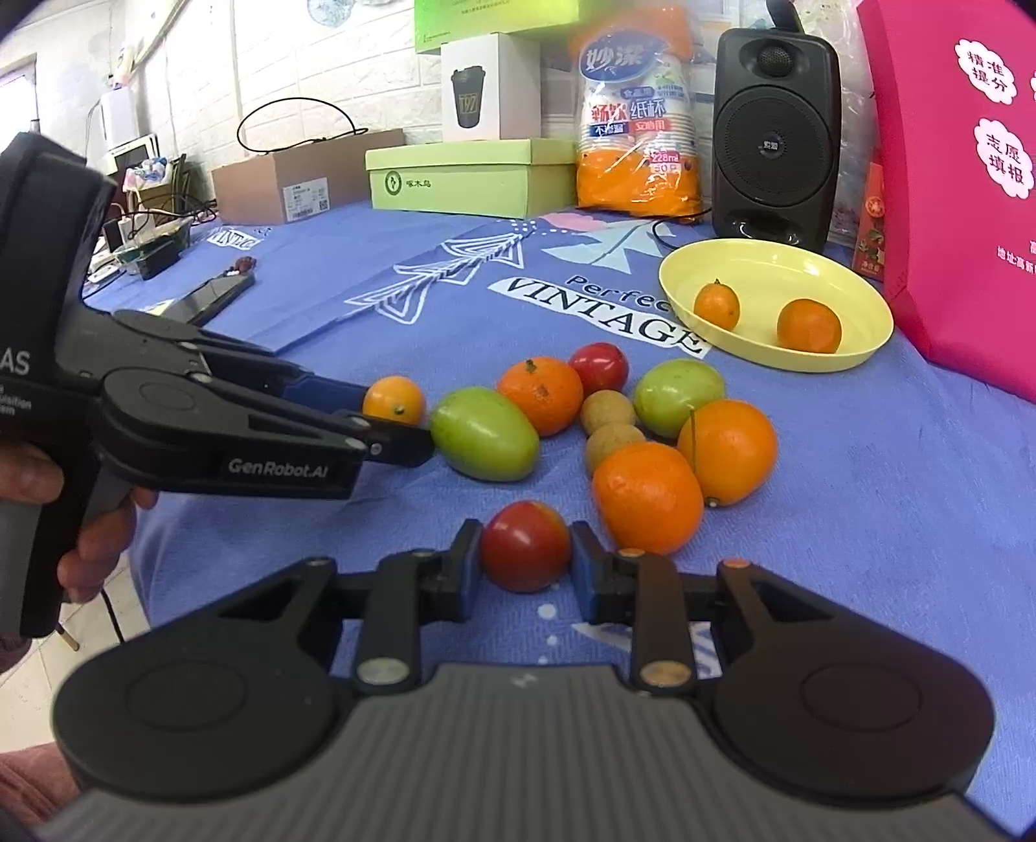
the red fruit seen at (x=526, y=545)/the blue cloth seen at (x=893, y=504) farther from lens	the blue cloth
the green fruit seen at (x=484, y=436) width estimate	47 millimeters
the yellow plate-the green fruit seen at (x=484, y=436) closer to camera	the green fruit
point-to-point distance the red fruit seen at (x=526, y=545)–the blue cloth seen at (x=893, y=504)	173 millimeters
